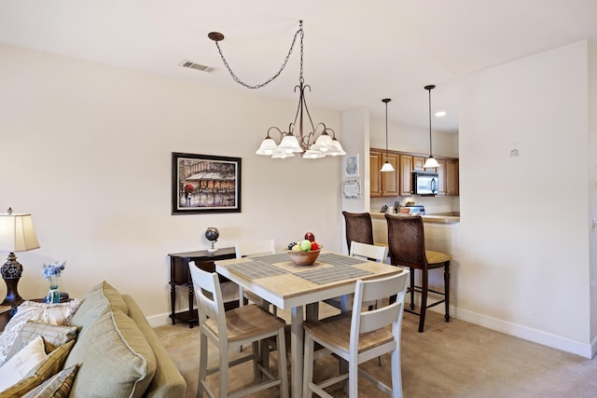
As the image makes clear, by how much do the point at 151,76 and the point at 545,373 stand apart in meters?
4.31

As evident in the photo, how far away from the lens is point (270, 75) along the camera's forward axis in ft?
11.3

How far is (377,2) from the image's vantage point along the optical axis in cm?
218

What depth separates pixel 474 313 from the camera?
3.43 meters

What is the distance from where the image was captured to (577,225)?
9.05 feet

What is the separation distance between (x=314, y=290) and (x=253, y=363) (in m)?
1.12

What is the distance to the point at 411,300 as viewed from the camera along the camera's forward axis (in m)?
3.70

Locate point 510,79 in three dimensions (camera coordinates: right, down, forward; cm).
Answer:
(204, -115, 314)

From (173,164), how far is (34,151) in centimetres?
115

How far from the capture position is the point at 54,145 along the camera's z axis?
289cm

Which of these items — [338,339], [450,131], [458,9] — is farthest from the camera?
[450,131]

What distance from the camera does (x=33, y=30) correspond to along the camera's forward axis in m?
2.50

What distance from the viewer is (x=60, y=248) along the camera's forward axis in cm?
290

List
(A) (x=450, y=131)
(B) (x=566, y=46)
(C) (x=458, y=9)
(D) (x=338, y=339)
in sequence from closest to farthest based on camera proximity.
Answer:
(D) (x=338, y=339)
(C) (x=458, y=9)
(B) (x=566, y=46)
(A) (x=450, y=131)

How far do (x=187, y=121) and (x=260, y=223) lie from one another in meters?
1.46

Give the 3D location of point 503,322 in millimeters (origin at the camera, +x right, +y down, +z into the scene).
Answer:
(2012, 1219, 3215)

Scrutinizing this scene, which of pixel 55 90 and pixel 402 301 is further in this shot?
pixel 55 90

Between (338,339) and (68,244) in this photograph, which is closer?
(338,339)

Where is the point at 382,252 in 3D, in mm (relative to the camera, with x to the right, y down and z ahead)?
(720, 454, 2791)

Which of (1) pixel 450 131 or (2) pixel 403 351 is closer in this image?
(2) pixel 403 351

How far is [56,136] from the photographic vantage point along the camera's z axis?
2.90 m

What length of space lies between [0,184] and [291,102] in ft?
10.2

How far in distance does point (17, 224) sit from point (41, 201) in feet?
2.17
